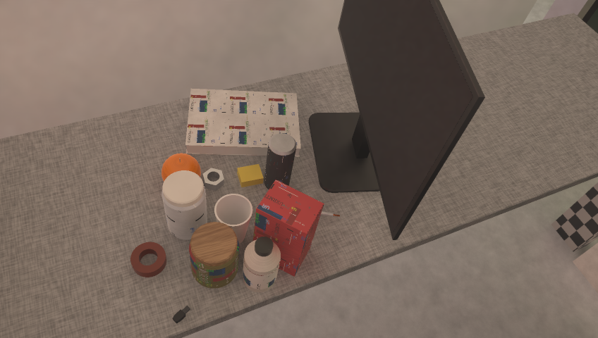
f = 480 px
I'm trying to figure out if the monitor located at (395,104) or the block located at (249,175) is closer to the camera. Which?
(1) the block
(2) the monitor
2

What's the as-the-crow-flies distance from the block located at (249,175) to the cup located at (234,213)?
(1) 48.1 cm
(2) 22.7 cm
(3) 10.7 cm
3

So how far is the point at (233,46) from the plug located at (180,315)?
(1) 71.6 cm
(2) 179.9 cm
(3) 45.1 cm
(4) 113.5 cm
1

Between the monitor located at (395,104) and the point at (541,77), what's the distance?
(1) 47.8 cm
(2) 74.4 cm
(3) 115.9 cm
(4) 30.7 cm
2

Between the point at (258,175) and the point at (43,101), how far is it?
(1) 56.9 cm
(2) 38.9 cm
1

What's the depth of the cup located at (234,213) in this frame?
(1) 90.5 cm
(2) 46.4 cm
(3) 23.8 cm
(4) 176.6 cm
1

